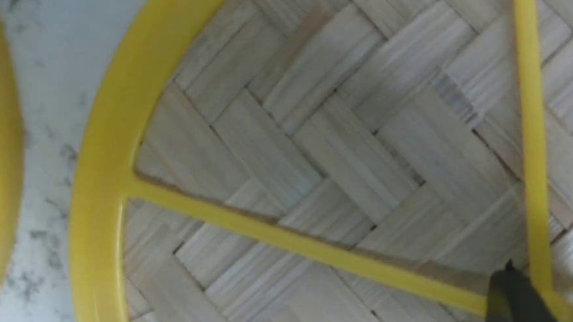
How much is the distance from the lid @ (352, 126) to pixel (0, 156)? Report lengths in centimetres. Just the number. 10.0
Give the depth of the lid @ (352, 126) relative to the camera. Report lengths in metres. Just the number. 0.145
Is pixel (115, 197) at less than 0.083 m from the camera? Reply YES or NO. NO
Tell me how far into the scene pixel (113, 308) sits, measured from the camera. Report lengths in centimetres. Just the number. 16.3
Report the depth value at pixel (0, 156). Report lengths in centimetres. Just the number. 17.1
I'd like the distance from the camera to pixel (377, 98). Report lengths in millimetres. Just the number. 143
